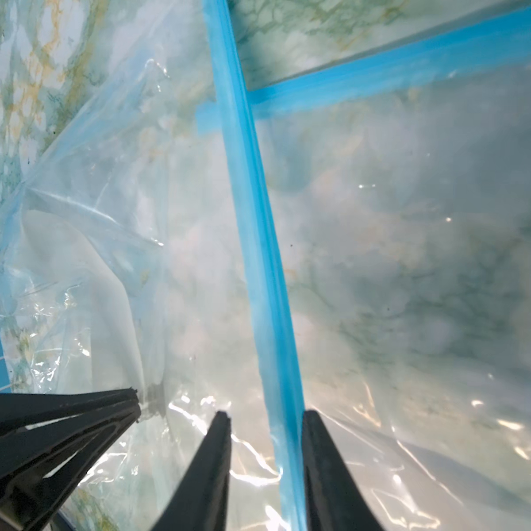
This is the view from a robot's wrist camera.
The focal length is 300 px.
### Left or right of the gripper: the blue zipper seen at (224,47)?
left

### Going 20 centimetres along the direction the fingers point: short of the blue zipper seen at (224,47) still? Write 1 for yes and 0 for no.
0

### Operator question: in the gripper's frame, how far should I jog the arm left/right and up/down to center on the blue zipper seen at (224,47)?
1.6 centimetres left / 10.8 centimetres up

